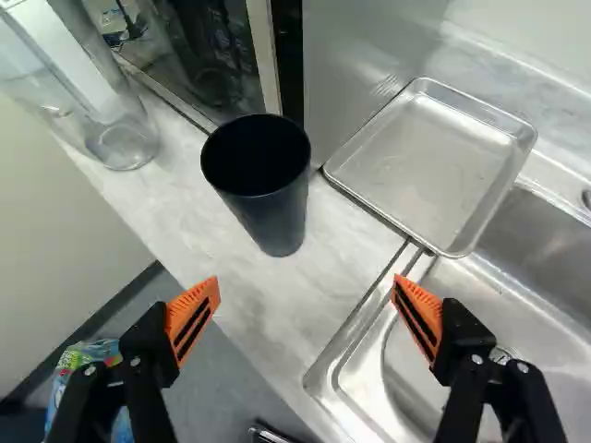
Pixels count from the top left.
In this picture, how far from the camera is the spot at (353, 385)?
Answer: 26.8 centimeters
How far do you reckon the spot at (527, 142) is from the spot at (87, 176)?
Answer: 76.9 centimeters
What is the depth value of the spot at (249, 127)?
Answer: 20.2 centimeters
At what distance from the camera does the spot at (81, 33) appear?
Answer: 22.1 centimeters
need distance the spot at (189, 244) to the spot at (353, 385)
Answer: 29.4 centimeters
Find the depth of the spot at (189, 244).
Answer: 33.2 centimeters
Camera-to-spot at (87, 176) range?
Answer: 37.7 centimeters
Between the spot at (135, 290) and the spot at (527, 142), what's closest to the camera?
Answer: the spot at (527, 142)
